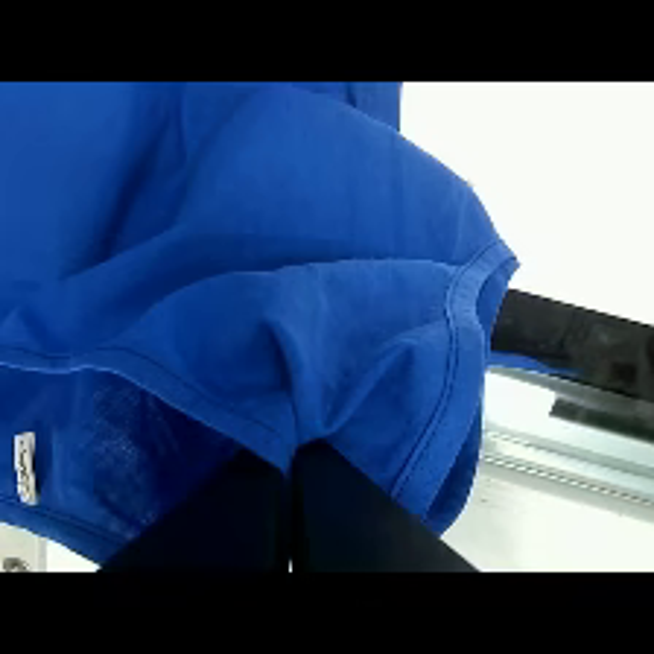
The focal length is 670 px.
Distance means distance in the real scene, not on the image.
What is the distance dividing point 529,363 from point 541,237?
2.65 inches

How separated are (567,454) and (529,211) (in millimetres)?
140

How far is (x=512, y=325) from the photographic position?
13.37 inches

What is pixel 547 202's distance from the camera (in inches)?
11.94

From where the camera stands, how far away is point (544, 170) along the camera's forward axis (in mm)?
297

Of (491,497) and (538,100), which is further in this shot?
(491,497)

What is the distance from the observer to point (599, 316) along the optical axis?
0.33m

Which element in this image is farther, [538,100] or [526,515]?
[526,515]

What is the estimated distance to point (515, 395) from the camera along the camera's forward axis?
1.176 ft

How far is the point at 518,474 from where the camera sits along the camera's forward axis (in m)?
0.38

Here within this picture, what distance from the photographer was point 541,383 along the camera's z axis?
0.35 meters

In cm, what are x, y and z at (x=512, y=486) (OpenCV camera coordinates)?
(13.1, 7.1, 38.2)

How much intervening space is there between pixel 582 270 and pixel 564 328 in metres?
0.03

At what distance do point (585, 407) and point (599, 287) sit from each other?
0.07 meters

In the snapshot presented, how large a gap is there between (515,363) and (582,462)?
7.3 centimetres

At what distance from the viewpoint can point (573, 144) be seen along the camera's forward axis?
0.29 m

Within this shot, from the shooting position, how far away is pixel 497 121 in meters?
0.29

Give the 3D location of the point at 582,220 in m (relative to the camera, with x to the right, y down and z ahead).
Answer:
(0.136, -0.064, 0.304)

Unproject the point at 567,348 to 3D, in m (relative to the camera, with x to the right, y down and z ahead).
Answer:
(0.144, -0.007, 0.340)

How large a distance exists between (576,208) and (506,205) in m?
0.03
